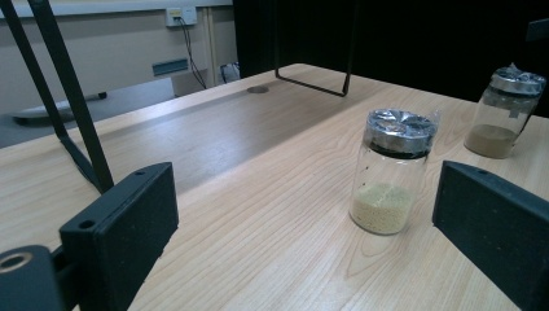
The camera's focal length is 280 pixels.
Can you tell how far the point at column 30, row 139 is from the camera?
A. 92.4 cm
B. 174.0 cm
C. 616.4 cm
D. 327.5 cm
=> B.
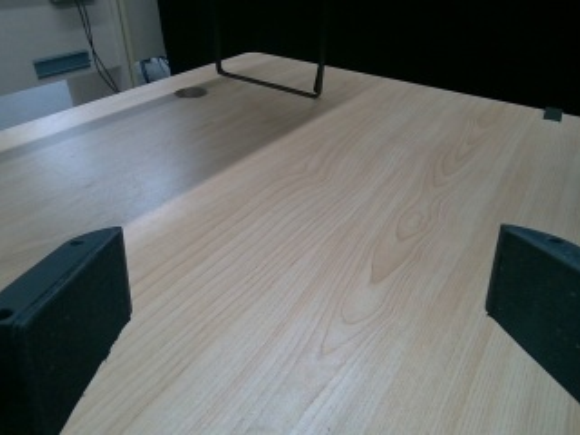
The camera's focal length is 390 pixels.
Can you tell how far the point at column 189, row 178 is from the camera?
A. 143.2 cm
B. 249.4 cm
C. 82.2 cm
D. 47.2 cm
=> D.
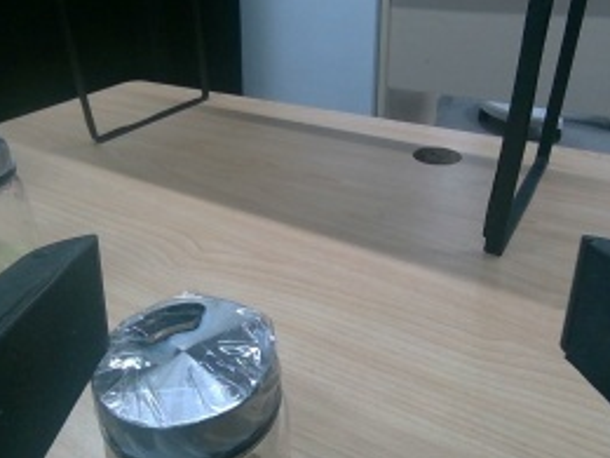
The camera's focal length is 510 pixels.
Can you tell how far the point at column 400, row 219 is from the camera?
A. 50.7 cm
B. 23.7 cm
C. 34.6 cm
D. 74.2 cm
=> A.
